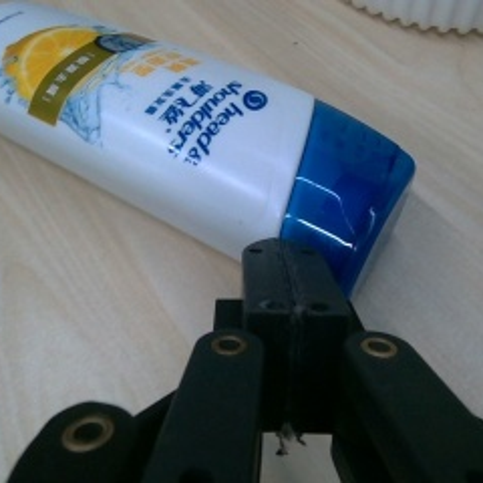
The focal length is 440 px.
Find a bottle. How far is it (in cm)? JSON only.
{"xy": [141, 111], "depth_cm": 12.7}
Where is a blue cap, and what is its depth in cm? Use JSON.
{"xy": [349, 182], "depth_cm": 11.1}
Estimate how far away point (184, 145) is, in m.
0.122
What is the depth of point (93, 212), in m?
0.155
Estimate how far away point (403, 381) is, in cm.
6.2
